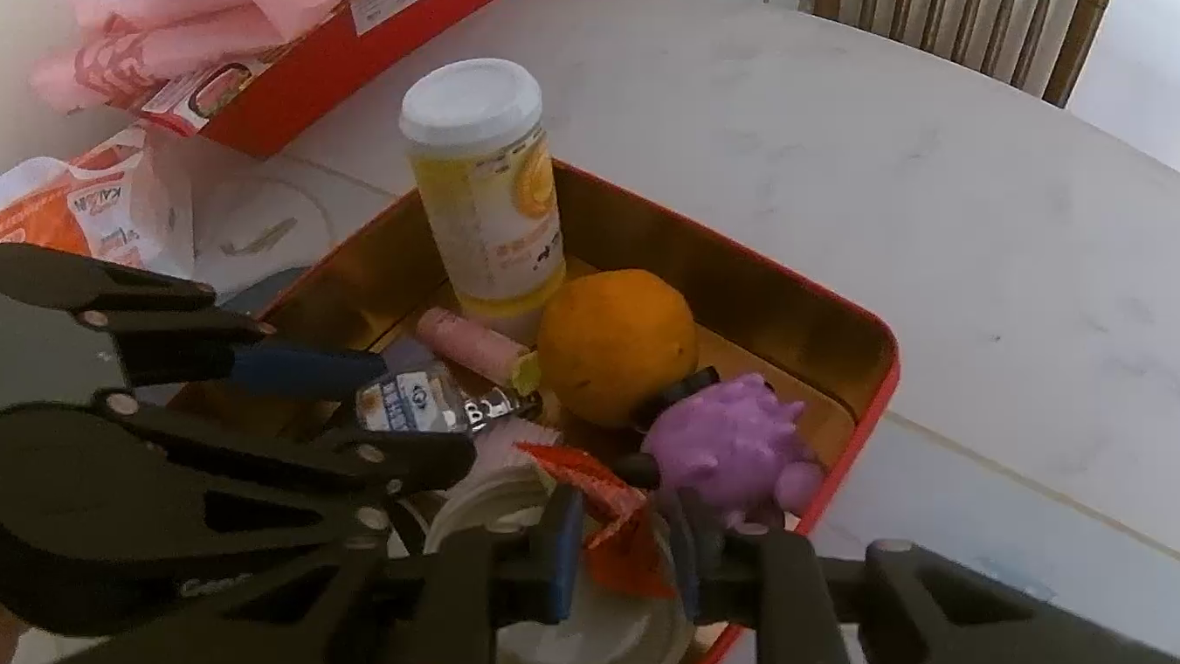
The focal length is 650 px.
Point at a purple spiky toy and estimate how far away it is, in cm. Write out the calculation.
Location: (729, 444)
Opposite edges: (660, 480), (799, 437)
Size in the image = sqrt((799 - 660)^2 + (480 - 437)^2) = 145 px
Actual size: about 4.2 cm
Depth = focal length * actual size / size in the image = 650 * 4.2 / 145 = 18.8 cm
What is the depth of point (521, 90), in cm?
18.3
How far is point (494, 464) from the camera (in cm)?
22.0
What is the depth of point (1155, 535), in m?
0.194
